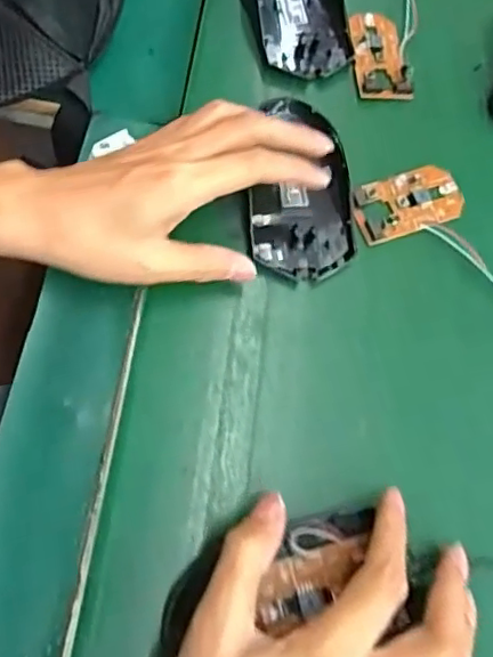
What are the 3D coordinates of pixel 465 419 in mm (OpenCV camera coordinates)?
(117, 41, 397)

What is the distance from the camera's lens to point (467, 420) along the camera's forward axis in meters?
0.397

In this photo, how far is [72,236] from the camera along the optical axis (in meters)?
0.304

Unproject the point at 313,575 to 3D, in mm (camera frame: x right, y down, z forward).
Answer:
(27, 104, 345)

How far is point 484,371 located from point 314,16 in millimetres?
247

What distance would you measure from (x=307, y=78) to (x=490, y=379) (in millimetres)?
209

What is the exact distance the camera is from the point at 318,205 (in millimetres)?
388

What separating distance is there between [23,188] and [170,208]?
0.074m

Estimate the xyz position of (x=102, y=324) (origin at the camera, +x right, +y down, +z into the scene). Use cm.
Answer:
(-7.8, -0.5, 35.3)

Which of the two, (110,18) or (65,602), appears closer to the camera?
(65,602)

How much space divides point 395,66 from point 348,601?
30.6 cm

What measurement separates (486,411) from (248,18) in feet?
0.922

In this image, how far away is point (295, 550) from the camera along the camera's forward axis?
34.7 cm

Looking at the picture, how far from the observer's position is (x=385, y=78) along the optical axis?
414 mm

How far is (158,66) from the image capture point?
1.278 feet

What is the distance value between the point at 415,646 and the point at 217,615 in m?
0.082

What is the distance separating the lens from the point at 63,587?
33.5 cm

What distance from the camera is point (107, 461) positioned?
348 mm

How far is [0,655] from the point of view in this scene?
1.067 feet
